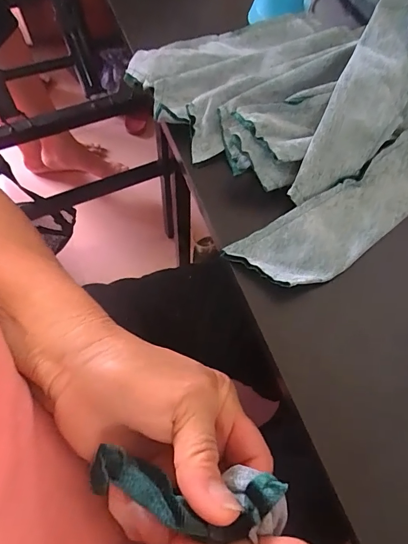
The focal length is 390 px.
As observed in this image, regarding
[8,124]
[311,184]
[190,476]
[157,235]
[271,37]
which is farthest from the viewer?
[157,235]

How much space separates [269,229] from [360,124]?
9.9 centimetres

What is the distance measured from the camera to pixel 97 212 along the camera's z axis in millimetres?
1196

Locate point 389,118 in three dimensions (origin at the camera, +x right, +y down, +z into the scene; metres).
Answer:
(0.132, -0.109, 0.273)

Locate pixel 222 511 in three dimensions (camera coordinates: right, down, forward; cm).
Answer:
(0.8, 10.0, 16.0)

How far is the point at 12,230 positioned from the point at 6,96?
45.9 cm

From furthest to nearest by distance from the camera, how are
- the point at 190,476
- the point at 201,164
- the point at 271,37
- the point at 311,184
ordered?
1. the point at 271,37
2. the point at 201,164
3. the point at 311,184
4. the point at 190,476

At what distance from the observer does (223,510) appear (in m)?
0.160

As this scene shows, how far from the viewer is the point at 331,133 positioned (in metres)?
0.263

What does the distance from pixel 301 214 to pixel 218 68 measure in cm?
15.5

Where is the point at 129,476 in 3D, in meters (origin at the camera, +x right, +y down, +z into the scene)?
(-0.034, 0.094, 0.178)

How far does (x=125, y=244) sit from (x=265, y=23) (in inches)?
35.62

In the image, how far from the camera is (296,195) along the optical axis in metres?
0.262

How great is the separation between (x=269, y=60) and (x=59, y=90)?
133.5 cm

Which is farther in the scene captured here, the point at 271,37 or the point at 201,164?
the point at 271,37

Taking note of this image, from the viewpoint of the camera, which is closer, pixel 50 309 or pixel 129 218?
pixel 50 309

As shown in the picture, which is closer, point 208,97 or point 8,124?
point 208,97

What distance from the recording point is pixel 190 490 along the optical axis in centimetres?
16.9

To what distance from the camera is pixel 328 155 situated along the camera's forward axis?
26.4cm

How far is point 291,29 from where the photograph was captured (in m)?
0.344

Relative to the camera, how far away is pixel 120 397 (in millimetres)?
191

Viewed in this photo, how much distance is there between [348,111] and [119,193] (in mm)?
972

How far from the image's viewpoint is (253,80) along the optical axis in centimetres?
30.3
